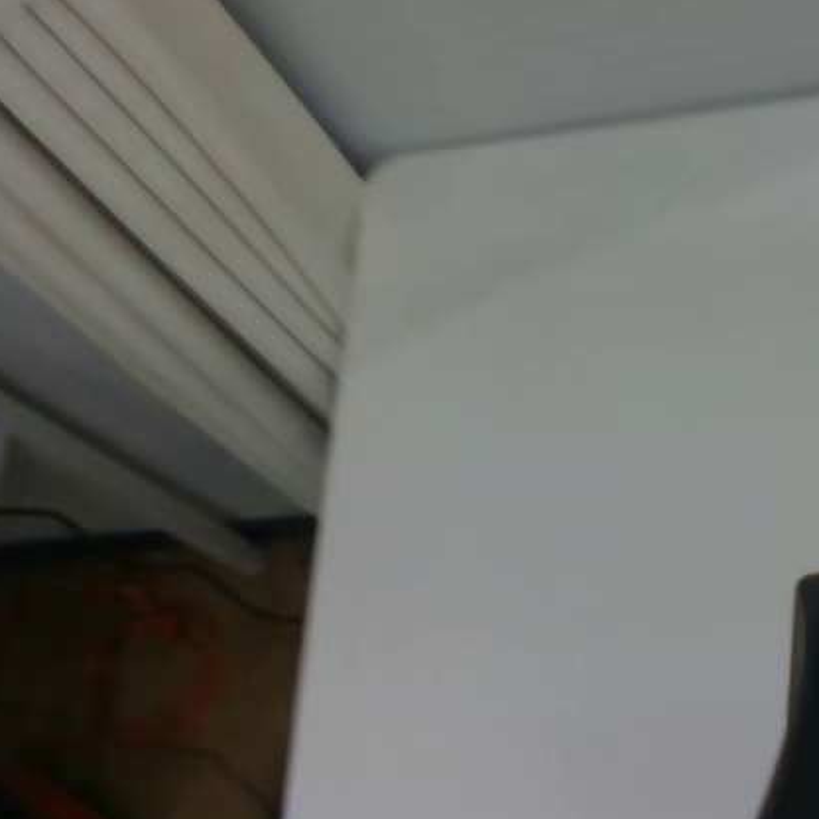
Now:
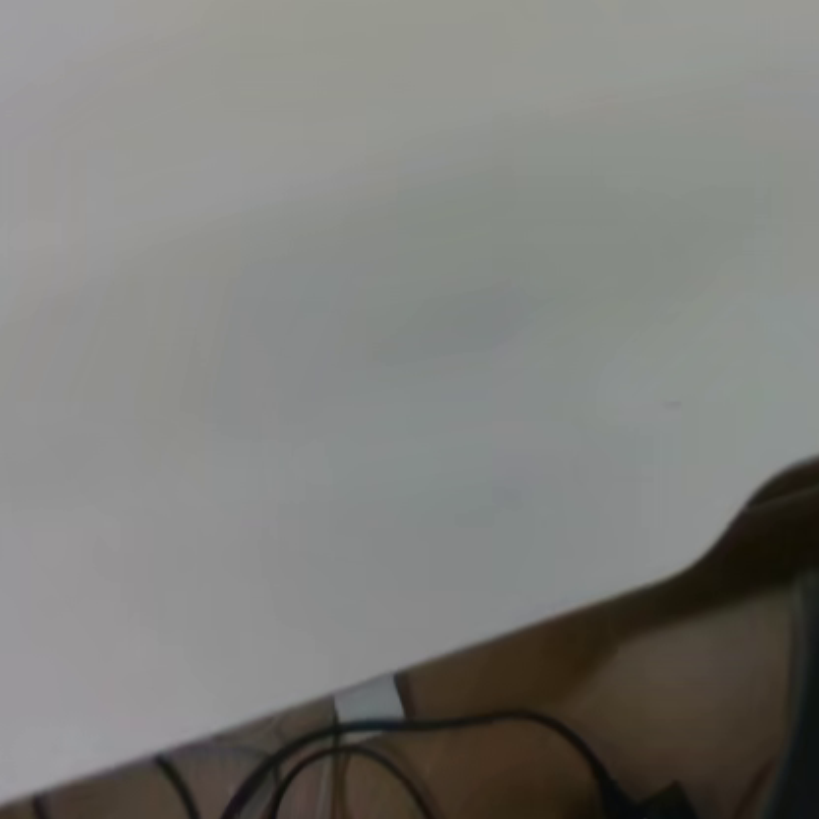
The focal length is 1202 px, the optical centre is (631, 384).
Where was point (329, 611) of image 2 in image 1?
out of view
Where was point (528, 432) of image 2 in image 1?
out of view
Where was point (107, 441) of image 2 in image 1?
out of view
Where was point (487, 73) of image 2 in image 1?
out of view
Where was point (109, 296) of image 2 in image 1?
[687, 775]
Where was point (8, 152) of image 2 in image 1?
[643, 647]
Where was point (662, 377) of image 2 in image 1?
out of view
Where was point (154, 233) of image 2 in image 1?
[727, 736]
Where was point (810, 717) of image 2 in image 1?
on the gripper
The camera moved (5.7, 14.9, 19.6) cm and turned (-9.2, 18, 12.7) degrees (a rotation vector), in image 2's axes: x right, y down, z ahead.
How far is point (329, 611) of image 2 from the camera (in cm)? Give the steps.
Match in image 1: out of view, so can't triangulate
Estimated depth ~ 43.8 cm
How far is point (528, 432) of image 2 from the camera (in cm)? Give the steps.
Match in image 1: out of view, so can't triangulate
Estimated depth ~ 45.2 cm
